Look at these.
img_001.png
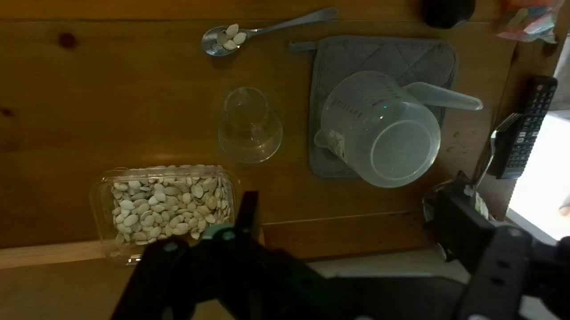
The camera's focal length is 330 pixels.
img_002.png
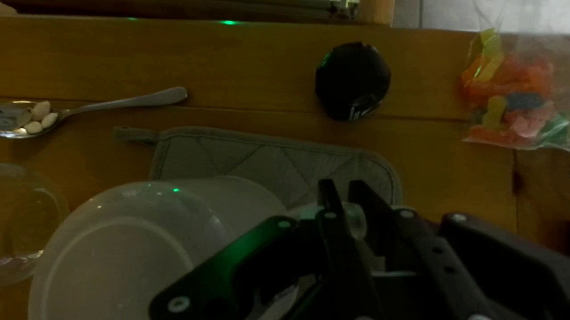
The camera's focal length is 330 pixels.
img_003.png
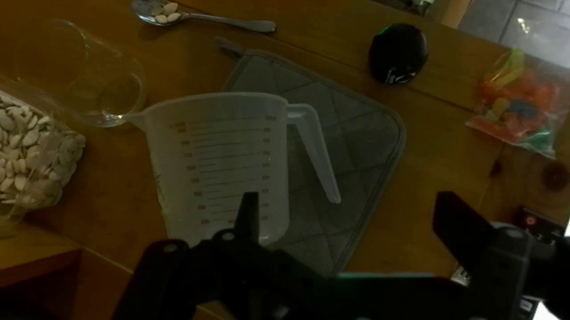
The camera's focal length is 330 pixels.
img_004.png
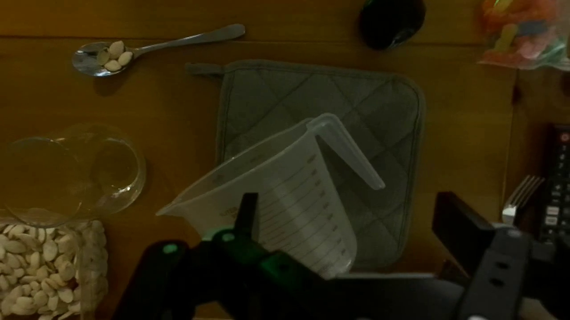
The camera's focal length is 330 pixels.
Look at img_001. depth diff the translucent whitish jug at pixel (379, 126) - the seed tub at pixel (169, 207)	-0.098 meters
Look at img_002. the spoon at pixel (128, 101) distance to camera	0.286 meters
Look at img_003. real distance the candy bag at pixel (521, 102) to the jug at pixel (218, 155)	0.294 meters
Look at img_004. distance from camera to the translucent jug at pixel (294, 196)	0.222 meters
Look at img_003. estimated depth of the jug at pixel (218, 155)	0.240 meters
